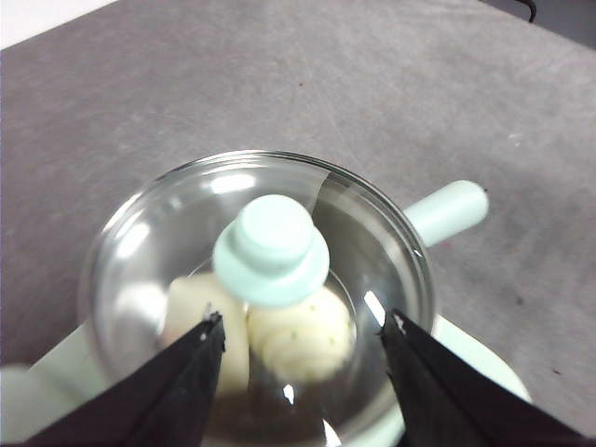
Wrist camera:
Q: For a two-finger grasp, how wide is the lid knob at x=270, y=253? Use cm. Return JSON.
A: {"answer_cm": 4.5}
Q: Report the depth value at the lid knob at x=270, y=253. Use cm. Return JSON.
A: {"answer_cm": 15.7}
